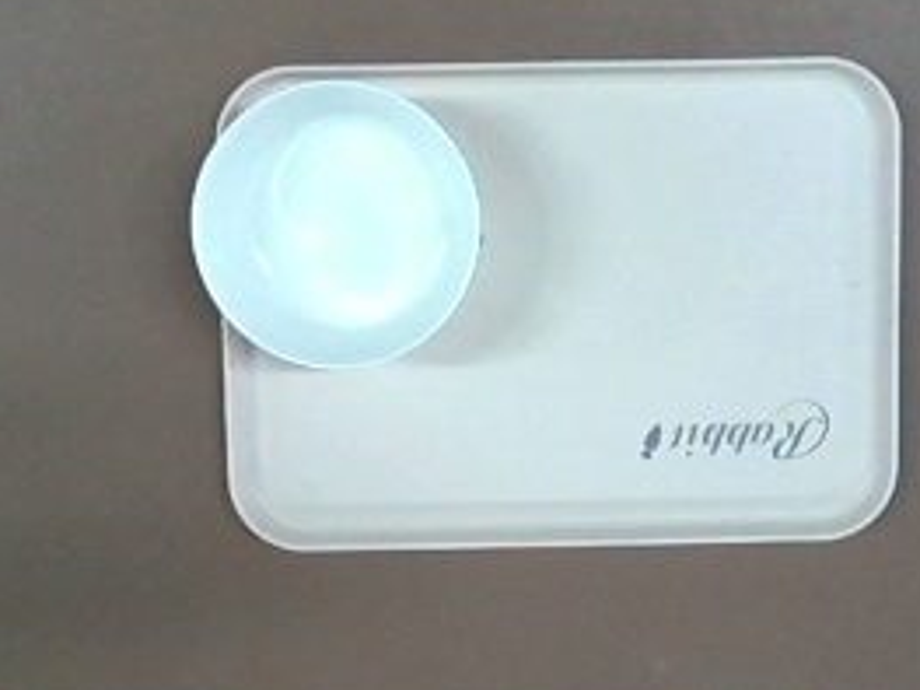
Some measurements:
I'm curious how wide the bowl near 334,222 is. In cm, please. 12 centimeters
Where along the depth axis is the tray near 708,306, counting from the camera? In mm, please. 619 millimeters
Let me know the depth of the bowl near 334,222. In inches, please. 24 inches
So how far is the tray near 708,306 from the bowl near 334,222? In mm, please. 173 millimeters
